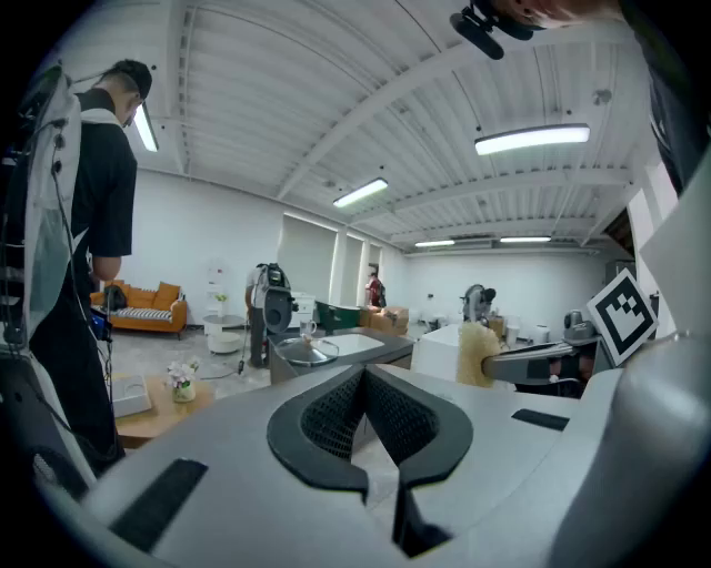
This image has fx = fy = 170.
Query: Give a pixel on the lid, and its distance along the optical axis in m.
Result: (307, 351), 0.73 m
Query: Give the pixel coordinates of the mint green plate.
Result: This image doesn't seem to have a mint green plate in it.
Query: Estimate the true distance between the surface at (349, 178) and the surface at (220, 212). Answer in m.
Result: Measured in 3D, the distance from the surface at (349, 178) to the surface at (220, 212) is 2.43 m.
